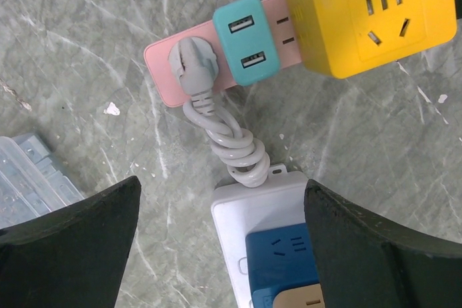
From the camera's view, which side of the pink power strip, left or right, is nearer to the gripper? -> right
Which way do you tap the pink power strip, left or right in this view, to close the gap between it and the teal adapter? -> right
